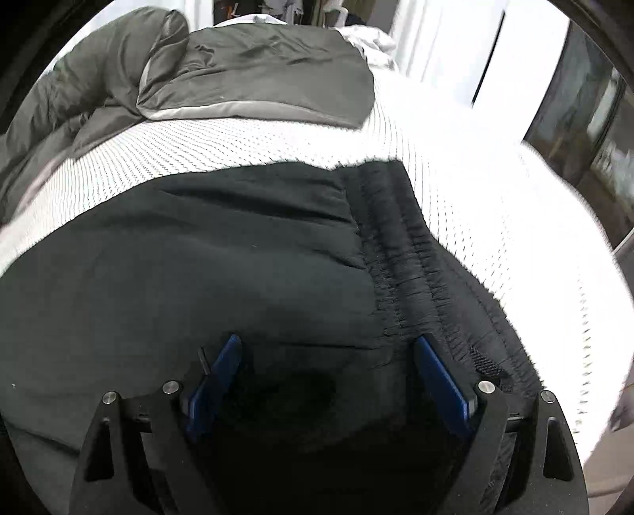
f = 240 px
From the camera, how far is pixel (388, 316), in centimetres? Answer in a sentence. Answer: Pixel (388, 316) lies at roughly 12.9 centimetres from the camera.
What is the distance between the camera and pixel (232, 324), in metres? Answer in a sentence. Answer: The camera is separated from pixel (232, 324) by 0.121 metres.
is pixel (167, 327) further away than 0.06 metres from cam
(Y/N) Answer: Y
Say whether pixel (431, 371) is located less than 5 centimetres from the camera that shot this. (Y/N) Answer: N
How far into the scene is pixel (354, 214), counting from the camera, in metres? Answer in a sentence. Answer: From the lens, pixel (354, 214) is about 0.168 metres away.
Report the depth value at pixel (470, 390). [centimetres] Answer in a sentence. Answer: From where the picture was taken, pixel (470, 390) is about 6.5 centimetres away.
